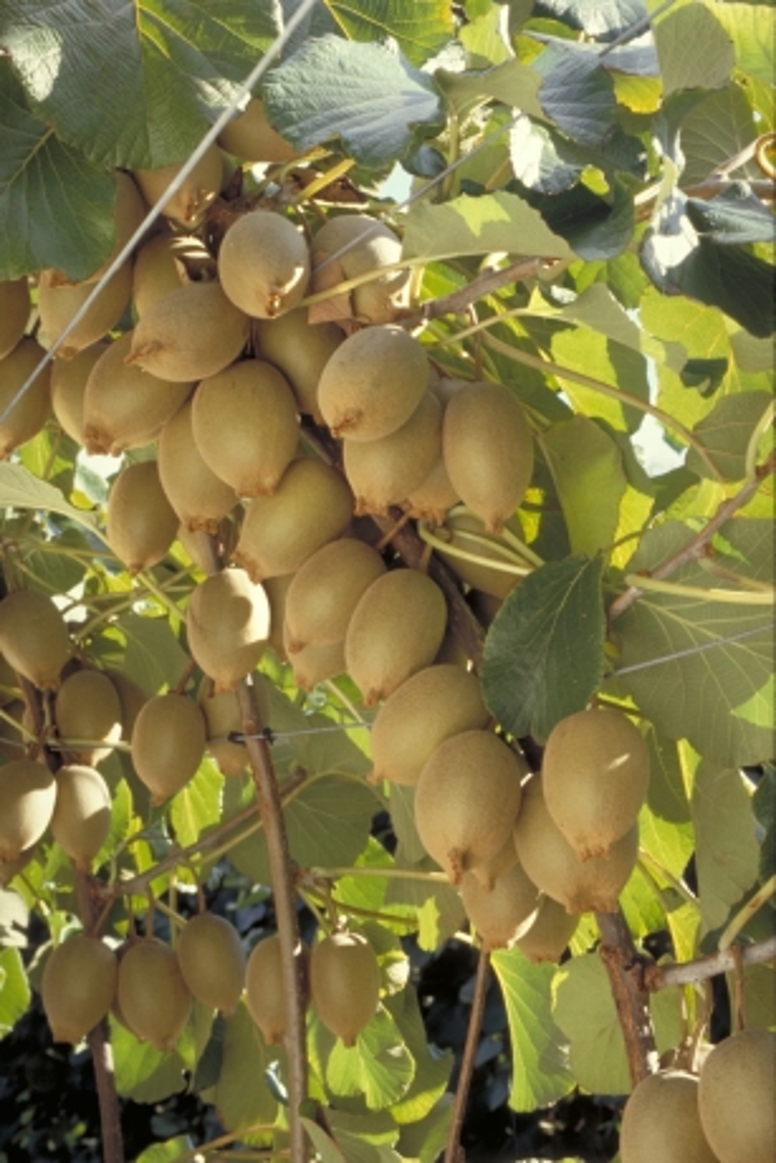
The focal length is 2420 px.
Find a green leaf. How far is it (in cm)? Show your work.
Location: (547, 648)
Edge pixels: (514, 734), (580, 557)
Apparent size = sqrt((580 - 514)^2 + (734 - 557)^2) = 189 px
Actual size: about 8.5 cm
Distance from the camera = focal length * actual size / apparent size = 2420 * 8.5 / 189 = 108.8 cm
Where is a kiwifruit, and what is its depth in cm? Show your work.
Location: (595, 777)
Edge pixels: (587, 858), (600, 709)
Apparent size = sqrt((600 - 587)^2 + (858 - 709)^2) = 150 px
Actual size: about 6.4 cm
Distance from the camera = focal length * actual size / apparent size = 2420 * 6.4 / 150 = 103.3 cm
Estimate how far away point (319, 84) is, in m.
1.068
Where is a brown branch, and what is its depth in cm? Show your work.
Location: (628, 994)
Edge pixels: (612, 913), (645, 1075)
Apparent size = sqrt((645 - 612)^2 + (1075 - 913)^2) = 165 px
Actual size: about 7.5 cm
Distance from the camera = focal length * actual size / apparent size = 2420 * 7.5 / 165 = 110.0 cm
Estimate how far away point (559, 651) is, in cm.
108.9
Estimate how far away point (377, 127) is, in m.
1.051
